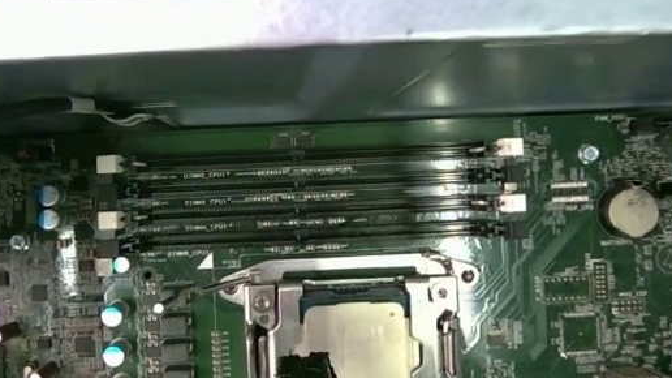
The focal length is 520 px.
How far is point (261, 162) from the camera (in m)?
0.205
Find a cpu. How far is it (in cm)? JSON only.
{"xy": [358, 346], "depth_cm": 19.7}
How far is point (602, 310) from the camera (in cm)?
20.7
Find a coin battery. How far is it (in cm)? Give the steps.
Pixel: (629, 209)
Edge pixels: (597, 201), (659, 216)
Size in pixels = √((659 − 597)² + (216 − 201)²) = 64 px
Actual size ≈ 2.4 cm
Depth = focal length × actual size ÷ size in pixels = 520 × 2.4 ÷ 64 = 19.5 cm
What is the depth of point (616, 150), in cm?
20.9
